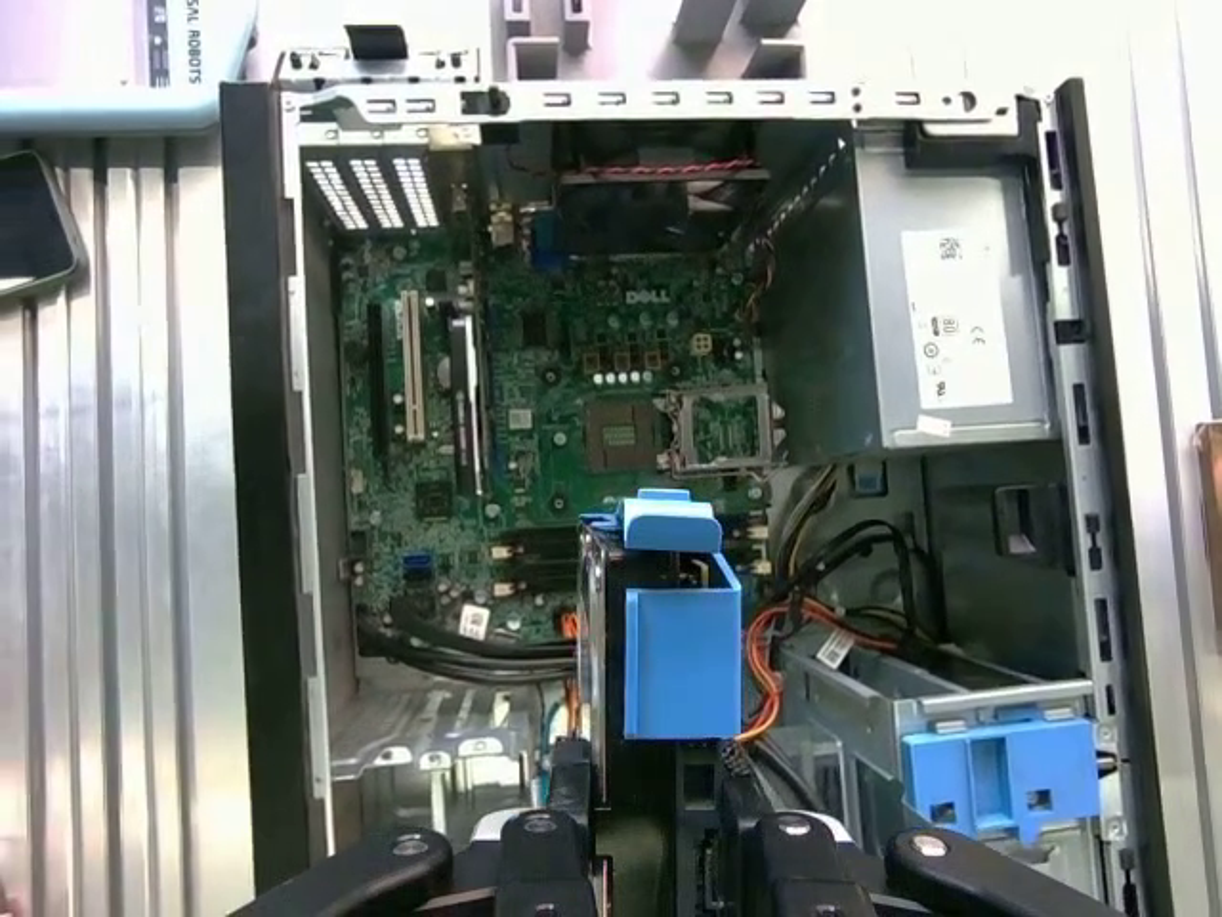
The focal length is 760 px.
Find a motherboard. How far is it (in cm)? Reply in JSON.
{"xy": [524, 386], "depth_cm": 44.6}
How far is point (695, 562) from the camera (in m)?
0.146
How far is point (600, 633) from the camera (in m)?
0.140
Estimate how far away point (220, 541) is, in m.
0.433
